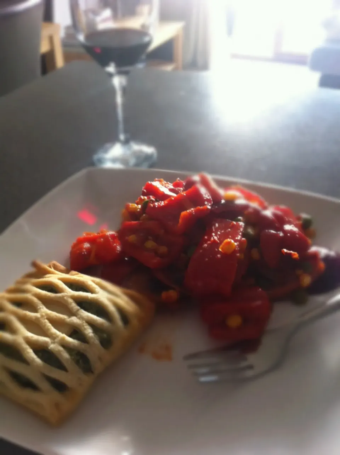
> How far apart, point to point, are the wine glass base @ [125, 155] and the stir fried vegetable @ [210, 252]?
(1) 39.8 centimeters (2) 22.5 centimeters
(2) 22.5 centimeters
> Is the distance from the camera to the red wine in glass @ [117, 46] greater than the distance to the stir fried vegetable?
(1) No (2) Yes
(2) Yes
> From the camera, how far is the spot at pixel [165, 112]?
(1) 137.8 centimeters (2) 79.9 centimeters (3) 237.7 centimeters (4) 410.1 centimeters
(2) 79.9 centimeters
